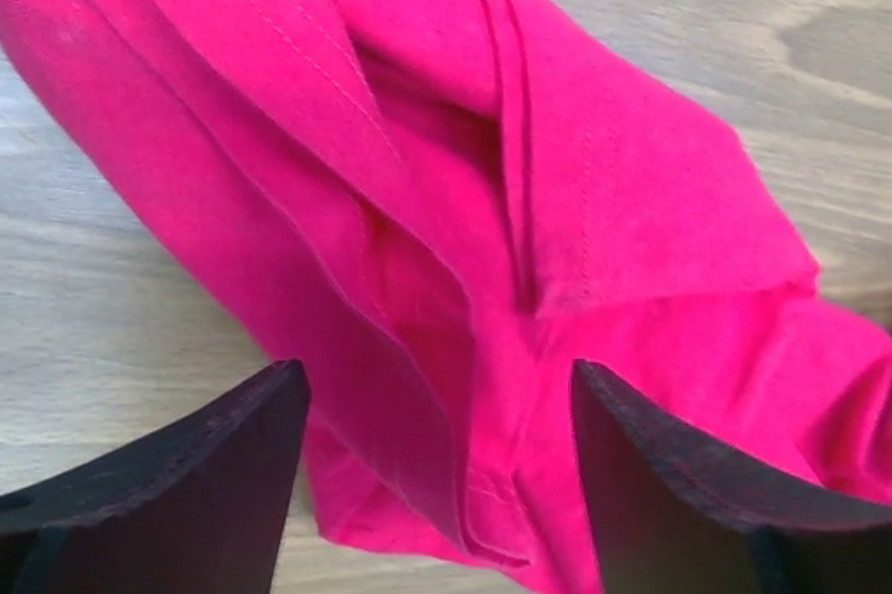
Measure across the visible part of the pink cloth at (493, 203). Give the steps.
Real size ≈ 13.8 cm
Opposite edges: (306, 464), (604, 49)
Size in the image = √((604 − 306)² + (464 − 49)²) = 511 px
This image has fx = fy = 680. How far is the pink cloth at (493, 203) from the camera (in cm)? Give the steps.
Depth = focal length × real size / size in the image = 680 × 13.8 / 511 = 18.4 cm
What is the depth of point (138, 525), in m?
0.075
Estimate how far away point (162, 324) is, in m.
0.181
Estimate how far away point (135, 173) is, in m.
0.143
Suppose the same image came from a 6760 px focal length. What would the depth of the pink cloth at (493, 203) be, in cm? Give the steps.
Depth = focal length × real size / size in the image = 6760 × 13.8 / 511 = 182.6 cm
